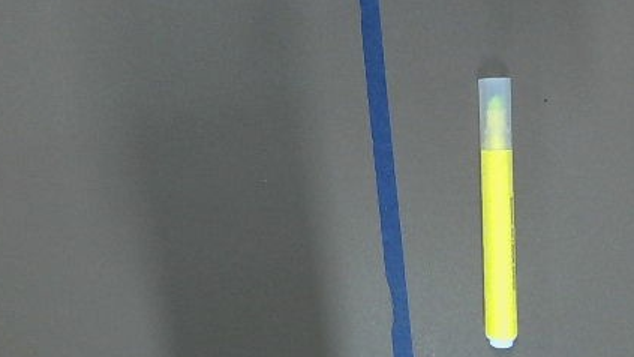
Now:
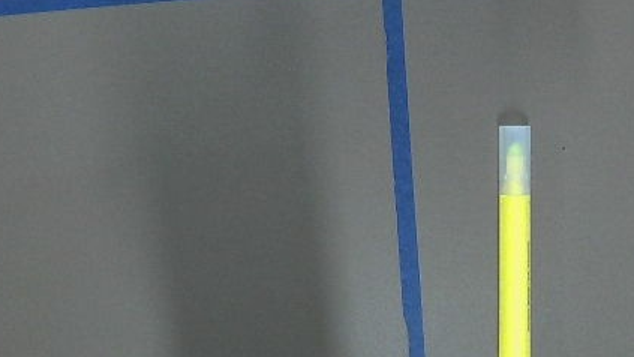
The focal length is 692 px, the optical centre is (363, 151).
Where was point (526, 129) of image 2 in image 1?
[507, 82]
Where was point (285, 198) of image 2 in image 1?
[261, 162]
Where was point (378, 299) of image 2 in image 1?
[360, 262]
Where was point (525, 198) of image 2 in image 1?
[507, 152]
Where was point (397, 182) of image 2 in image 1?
[376, 141]
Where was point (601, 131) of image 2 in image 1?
[584, 81]
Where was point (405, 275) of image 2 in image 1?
[387, 236]
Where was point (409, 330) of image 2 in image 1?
[393, 293]
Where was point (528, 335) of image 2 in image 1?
[514, 294]
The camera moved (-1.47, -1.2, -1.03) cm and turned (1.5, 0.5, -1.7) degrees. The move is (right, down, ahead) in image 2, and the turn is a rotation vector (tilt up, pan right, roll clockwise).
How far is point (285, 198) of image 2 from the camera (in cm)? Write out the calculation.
In image 1: (261, 162)
Lens distortion: small
Corrected for the turn = (261, 162) rotated by (-1.5, -0.5, 1.7) degrees = (254, 177)
Parallax in x = 254 - 285 = -31 px
Pixels from centre = 254 - 363 = -109 px
Depth = (focal length · move right - pixels from centre · move ahead) / parallax = (692 · (-1.47) - (-109) · (-1.03)) / (-31) = (-1017.24 - 112.27) / (-31) = -1129.51 / (-31) = 36.4 cm
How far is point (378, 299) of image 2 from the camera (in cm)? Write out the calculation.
In image 1: (360, 262)
Lens distortion: small
Corrected for the turn = (360, 262) rotated by (-1.5, -0.5, 1.7) degrees = (350, 280)
Parallax in x = 350 - 378 = -28 px
Pixels from centre = 350 - 363 = -13 px
Depth = (focal length · move right - pixels from centre · move ahead) / parallax = (692 · (-1.47) - (-13) · (-1.03)) / (-28) = (-1017.24 - 13.39) / (-28) = -1030.63 / (-28) = 36.8 cm
